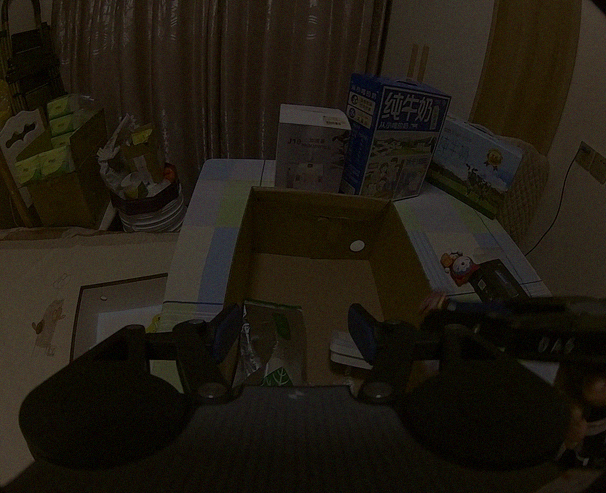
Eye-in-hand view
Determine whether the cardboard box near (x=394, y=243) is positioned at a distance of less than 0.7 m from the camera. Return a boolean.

true

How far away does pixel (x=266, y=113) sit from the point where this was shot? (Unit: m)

1.420 m

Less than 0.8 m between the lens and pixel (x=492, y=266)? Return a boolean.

true

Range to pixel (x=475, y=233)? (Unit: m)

0.599 m

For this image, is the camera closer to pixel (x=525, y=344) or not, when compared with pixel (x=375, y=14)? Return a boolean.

true

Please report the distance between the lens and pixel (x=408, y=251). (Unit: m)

0.339 m

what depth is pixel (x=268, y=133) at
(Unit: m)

1.496 m

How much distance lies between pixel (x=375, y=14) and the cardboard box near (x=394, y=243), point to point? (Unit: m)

1.379 m

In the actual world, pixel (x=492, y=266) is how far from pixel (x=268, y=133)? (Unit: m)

1.342 m

